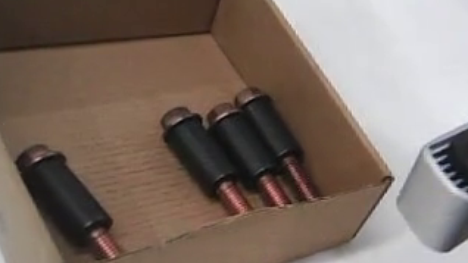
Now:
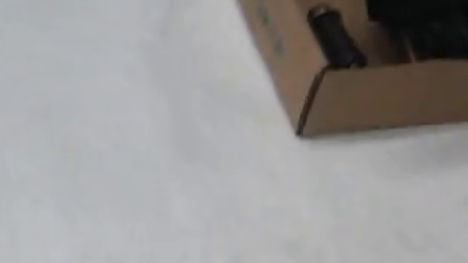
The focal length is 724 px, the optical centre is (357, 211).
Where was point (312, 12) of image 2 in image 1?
[52, 151]
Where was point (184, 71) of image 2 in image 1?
out of view
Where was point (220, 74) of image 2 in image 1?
out of view
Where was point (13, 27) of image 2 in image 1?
out of view
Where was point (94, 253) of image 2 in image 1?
out of view
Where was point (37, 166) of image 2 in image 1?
out of view
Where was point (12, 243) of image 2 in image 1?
out of view
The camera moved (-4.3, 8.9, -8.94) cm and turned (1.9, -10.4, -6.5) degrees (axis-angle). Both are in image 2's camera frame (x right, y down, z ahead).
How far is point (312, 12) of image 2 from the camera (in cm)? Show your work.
Same point in image 1: (52, 151)
Lens distortion: small
Without the rotation = (52, 151) rotated by (-1.9, 10.4, 6.5) degrees = (204, 153)
Disparity in y = 153 - 12 = 141 px
Pixels from centre = 153 - 211 = -58 px
Depth = (focal length * move down - pixels from centre * move ahead) / disparity = (724 * 8.9 - (-58) * (-8.94)) / 141 = (6443.6 - 518.52) / 141 = 5925.08 / 141 = 42.0 cm
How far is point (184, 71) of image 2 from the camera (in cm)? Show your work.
Same point in image 1: out of view, so can't triangulate
Depth by eye ~ 38.3 cm
